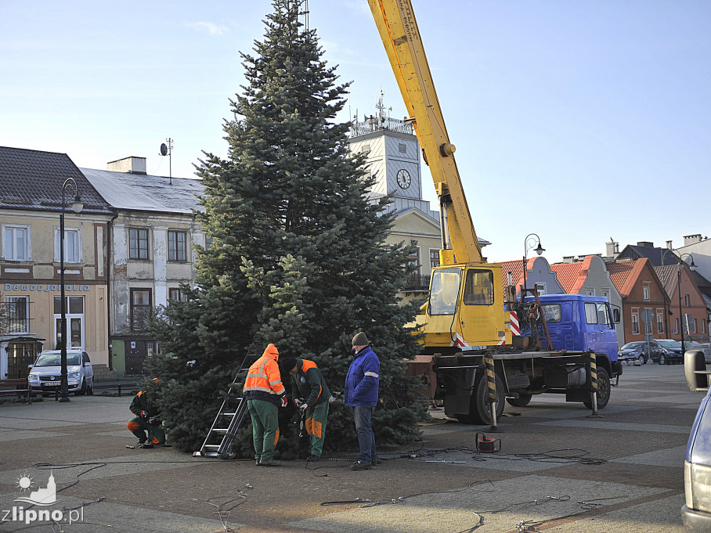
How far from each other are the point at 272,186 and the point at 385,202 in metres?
2.00

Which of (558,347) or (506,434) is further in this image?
(558,347)

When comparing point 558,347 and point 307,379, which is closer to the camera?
point 307,379

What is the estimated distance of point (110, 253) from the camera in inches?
1619

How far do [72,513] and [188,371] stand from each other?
478cm

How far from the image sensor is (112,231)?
4122cm

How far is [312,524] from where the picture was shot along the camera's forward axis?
25.4ft

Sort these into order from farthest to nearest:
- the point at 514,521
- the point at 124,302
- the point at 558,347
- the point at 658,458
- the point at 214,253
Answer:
1. the point at 124,302
2. the point at 558,347
3. the point at 214,253
4. the point at 658,458
5. the point at 514,521

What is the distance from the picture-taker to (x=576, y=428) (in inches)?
617

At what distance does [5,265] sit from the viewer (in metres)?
37.8

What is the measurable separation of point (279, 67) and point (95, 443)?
297 inches

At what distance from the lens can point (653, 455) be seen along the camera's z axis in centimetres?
1176

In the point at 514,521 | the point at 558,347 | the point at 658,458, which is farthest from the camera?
the point at 558,347

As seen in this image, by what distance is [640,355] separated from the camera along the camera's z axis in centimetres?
5120

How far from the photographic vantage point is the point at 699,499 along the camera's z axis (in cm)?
541

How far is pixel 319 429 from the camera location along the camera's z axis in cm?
1170

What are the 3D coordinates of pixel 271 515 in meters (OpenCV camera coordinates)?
(-0.86, 2.54, 8.20)

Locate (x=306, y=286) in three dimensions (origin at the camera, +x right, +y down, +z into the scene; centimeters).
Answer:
(-76, 31, 1245)

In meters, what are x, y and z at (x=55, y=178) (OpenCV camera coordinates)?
(-15.41, -4.50, 41.36)

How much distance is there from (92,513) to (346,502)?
2670 mm

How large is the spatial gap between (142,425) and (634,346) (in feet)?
148

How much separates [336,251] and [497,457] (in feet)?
13.5

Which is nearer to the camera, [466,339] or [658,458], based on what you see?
[658,458]
